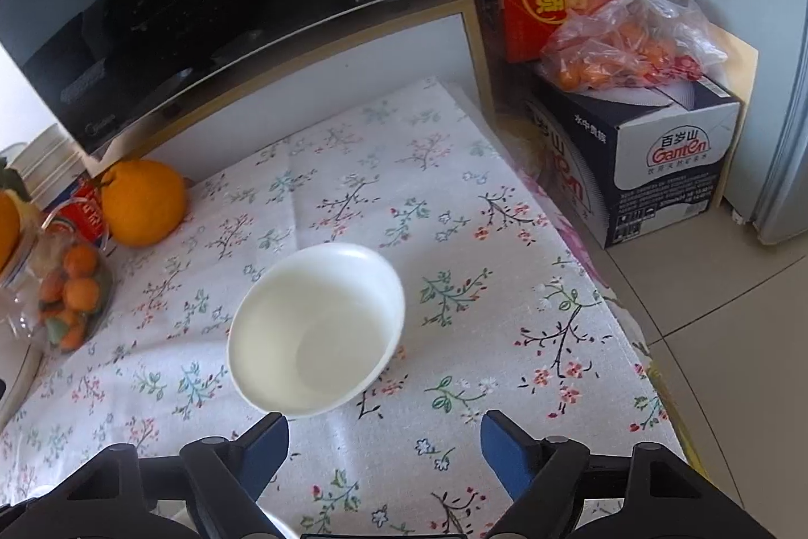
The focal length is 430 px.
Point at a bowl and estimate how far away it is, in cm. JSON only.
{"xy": [314, 332], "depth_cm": 28.5}
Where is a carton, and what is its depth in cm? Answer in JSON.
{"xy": [636, 160], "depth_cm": 45.3}
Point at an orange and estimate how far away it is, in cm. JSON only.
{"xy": [143, 196], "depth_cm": 36.4}
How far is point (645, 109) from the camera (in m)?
0.41
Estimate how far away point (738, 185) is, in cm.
48.9
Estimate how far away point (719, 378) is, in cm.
44.4
